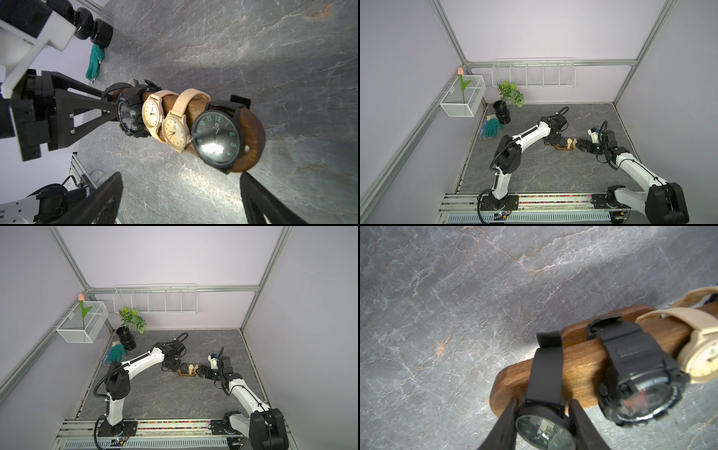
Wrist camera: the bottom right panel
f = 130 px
lateral gap to the brown wooden bar at (578, 367) (centimeters; use signs: + is right):
+2.6
lateral move to align with the chunky black watch at (636, 380) (centimeters; use signs: + is right):
+5.2
the brown wooden bar at (578, 367) camera depth (centimeters):
8.5
